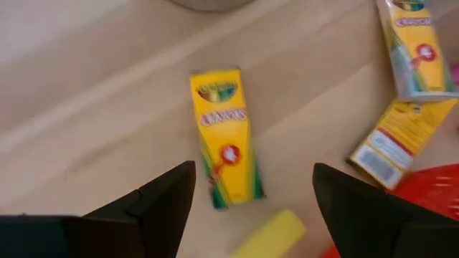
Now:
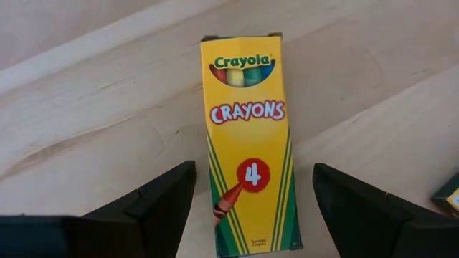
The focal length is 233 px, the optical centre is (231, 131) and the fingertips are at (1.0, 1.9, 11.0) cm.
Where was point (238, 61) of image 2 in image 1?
[215, 87]
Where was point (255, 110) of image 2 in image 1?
[228, 116]
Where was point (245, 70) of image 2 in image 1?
[220, 92]
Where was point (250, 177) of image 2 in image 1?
[229, 157]
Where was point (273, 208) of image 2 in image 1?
[245, 174]
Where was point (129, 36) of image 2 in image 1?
[138, 78]
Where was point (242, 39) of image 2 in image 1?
[215, 74]
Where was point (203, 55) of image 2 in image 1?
[192, 85]
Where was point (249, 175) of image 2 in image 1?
[229, 156]
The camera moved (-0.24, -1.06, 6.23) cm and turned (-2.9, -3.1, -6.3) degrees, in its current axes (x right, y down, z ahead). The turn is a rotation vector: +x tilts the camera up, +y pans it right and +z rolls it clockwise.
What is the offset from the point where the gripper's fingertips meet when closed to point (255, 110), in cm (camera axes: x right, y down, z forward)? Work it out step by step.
Same point in image 1: (228, 116)
Lens distortion: small
With the camera's turn undone = (228, 116) rotated by (2.9, 3.1, 6.3) degrees = (243, 105)
Shift in x = 243 − 255 = -12 px
Pixels from centre = 243 − 231 = 12 px
Depth = (focal length × move right − pixels from centre × move ahead) ÷ shift = (233 × (-0.24) − 12 × 6.23) ÷ (-12) = (-55.92 − 74.76) ÷ (-12) = -130.68 ÷ (-12) = 10.9 cm
Right of the camera = (x − centre x) × depth ÷ focal length = (255 − 231) × 10.9 ÷ 233 = 1.1 cm
Down from the camera = (y − centre y) × depth ÷ focal length = (110 − 131) × 10.9 ÷ 233 = -1.0 cm
Offset = (right, down, depth) − fingertips = (1.1, -1.0, 10.9) − (1.0, 1.9, 11.0) = (0.1, -2.9, -0.1) cm
Between the fingers? no
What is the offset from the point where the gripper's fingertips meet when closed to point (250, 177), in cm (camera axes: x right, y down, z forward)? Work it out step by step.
Same point in image 1: (229, 157)
Lens distortion: small
With the camera's turn undone = (229, 157) rotated by (2.9, 3.1, 6.3) degrees = (239, 145)
Shift in y = 145 − 177 = -32 px
Pixels from centre = 145 − 131 = 14 px
Depth = (focal length × move down − pixels from centre × move ahead) ÷ shift = (233 × (-1.06) − 14 × 6.23) ÷ (-32) = (-246.98 − 87.22) ÷ (-32) = -334.2 ÷ (-32) = 10.4 cm
Right of the camera = (x − centre x) × depth ÷ focal length = (250 − 231) × 10.4 ÷ 233 = 0.8 cm
Down from the camera = (y − centre y) × depth ÷ focal length = (177 − 131) × 10.4 ÷ 233 = 2.1 cm
Offset = (right, down, depth) − fingertips = (0.8, 2.1, 10.4) − (1.0, 1.9, 11.0) = (-0.2, 0.2, -0.6) cm
Between the fingers? yes
